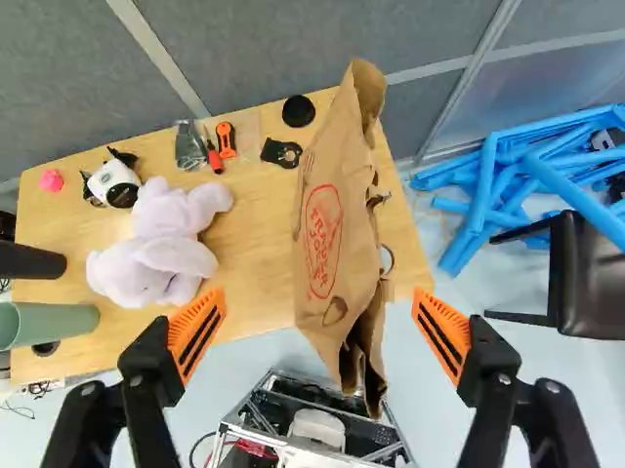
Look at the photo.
From the point at (x=259, y=367), how far is the point at (x=204, y=279)?
a) 37.3 centimetres
b) 54.8 centimetres
c) 25.4 centimetres
d) 80.6 centimetres
d) 80.6 centimetres
Tell me the distance from the camera to the point at (x=542, y=231).
a) 196.8 centimetres
b) 92.8 centimetres
c) 43.8 centimetres
b) 92.8 centimetres
How far away does the point at (x=481, y=282) sit from the point where this was shot?
a) 554.4 centimetres
b) 255.8 centimetres
c) 118.0 centimetres
c) 118.0 centimetres
The point at (x=464, y=107) is how far from the camera?
a) 29.4 centimetres
b) 52.3 centimetres
c) 16.5 centimetres
d) 93.3 centimetres
d) 93.3 centimetres
If I drew a straight line from the point at (x=418, y=367) to the point at (x=464, y=107), how long would it be?
a) 116.4 centimetres
b) 196.9 centimetres
a) 116.4 centimetres
Please tell me the depth of the point at (x=259, y=367) as seen from the camera.
a) 55.7 centimetres
b) 241.8 centimetres
c) 116.0 centimetres
d) 26.7 centimetres
c) 116.0 centimetres
